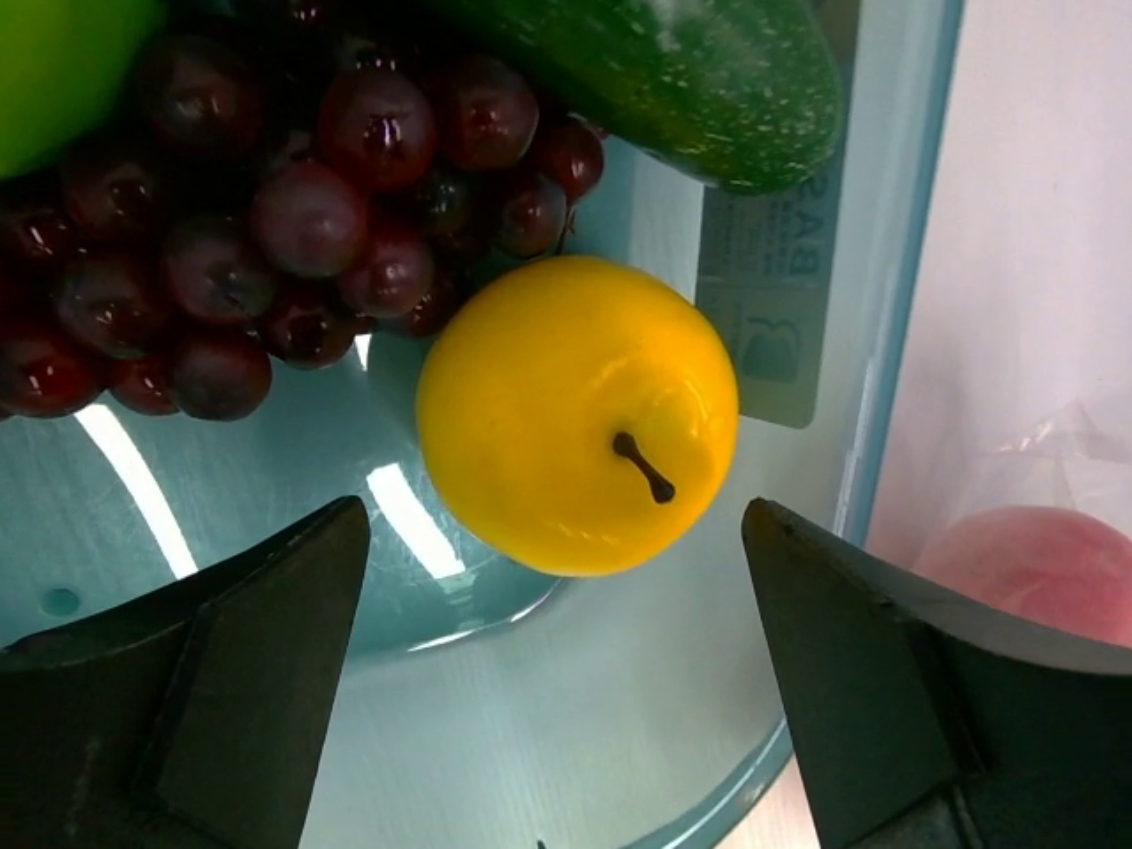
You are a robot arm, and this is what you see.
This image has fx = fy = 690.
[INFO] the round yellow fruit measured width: 7.5 cm
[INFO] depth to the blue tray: 25.0 cm
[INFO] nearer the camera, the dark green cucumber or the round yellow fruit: the dark green cucumber
